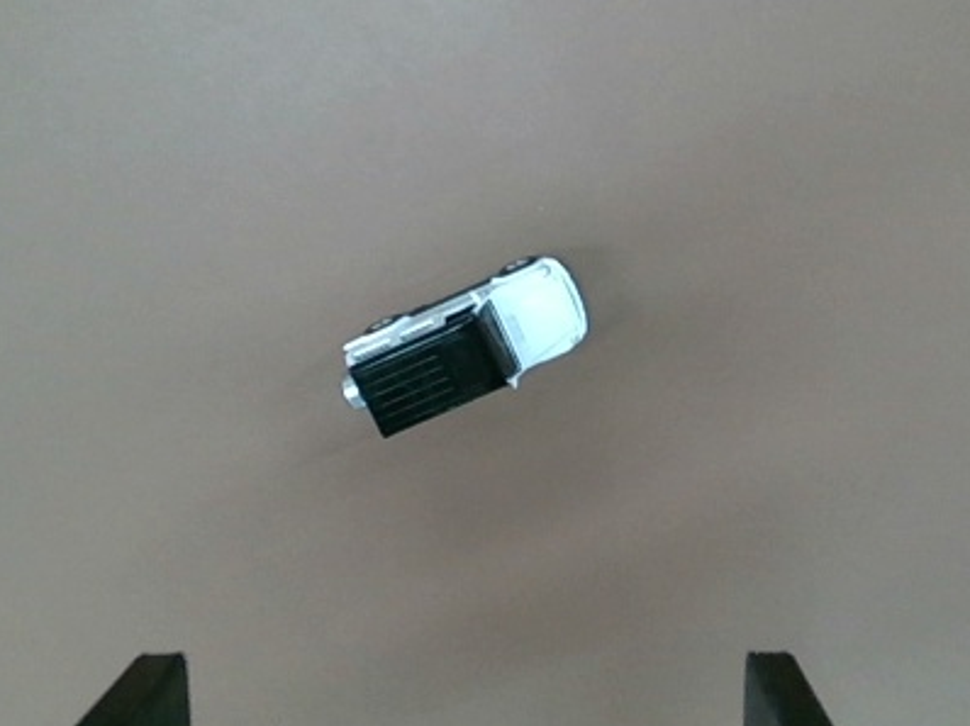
### Tell me the width of the car in the real world.
(A) 2.2 inches
(B) 8.7 inches
(C) 17.4 inches
(D) 4.3 inches
A

### Give the true size of the car along its longest axis.
(A) 3.7 inches
(B) 7.4 inches
(C) 5.3 inches
C

### how far away is the car from the camera in this shot
(A) 18.5 inches
(B) 9.6 inches
A

